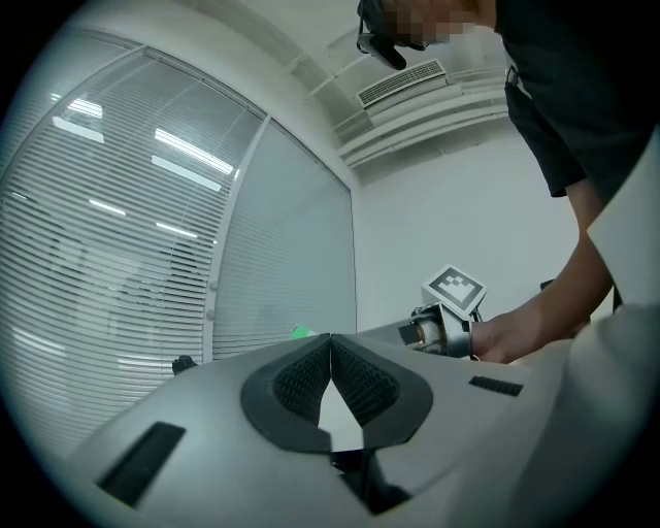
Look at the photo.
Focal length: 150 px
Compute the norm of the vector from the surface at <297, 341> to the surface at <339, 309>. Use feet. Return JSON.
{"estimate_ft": 3.7}
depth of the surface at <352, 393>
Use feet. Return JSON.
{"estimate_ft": 0.3}
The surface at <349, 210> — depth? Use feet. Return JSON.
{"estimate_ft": 5.4}
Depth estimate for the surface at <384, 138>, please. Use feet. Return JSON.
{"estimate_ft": 5.2}
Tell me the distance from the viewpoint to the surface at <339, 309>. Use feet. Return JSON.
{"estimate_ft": 3.8}
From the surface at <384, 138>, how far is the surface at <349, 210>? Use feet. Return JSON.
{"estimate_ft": 3.6}
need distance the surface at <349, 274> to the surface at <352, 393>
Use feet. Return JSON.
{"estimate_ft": 4.3}
